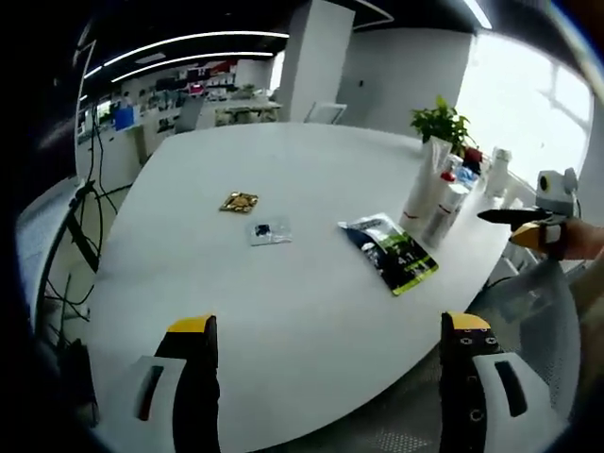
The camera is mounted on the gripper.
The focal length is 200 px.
**Depth to pixel (426,89), please.**
187.4 cm

**Depth to pixel (469,292), please.**
26.5 cm

**Depth to pixel (402,181), please.**
57.2 cm

**Depth to pixel (303,182), please.**
45.0 cm

**Depth to pixel (308,264), please.**
26.9 cm

**Depth to pixel (197,134), please.**
73.0 cm

**How far away does pixel (389,206) sit from the point where this was shot?**
43.3 cm

**Report the point-to-point distance between pixel (308,264) and pixel (426,89).**
287.4 cm

